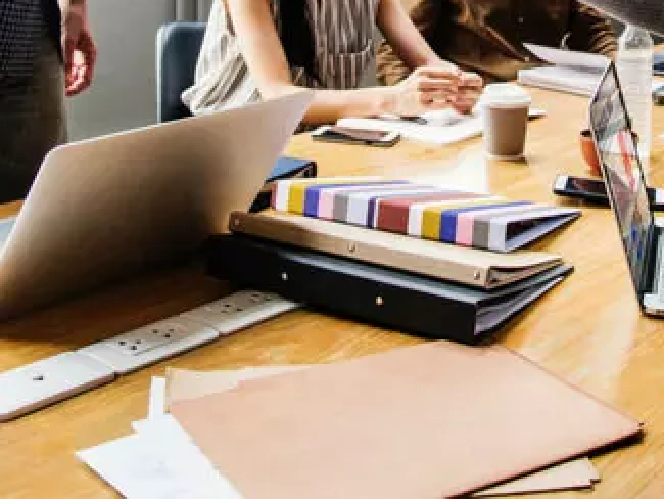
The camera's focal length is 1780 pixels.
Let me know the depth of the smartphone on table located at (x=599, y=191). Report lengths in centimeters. 194.7cm.
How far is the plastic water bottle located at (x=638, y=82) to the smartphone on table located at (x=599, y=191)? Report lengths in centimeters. 43.9cm.
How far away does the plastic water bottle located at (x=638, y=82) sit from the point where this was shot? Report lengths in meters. 2.358m.
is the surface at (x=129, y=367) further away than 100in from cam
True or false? False.
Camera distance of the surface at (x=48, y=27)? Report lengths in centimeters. 216.7cm.
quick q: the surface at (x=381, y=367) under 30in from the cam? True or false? False.
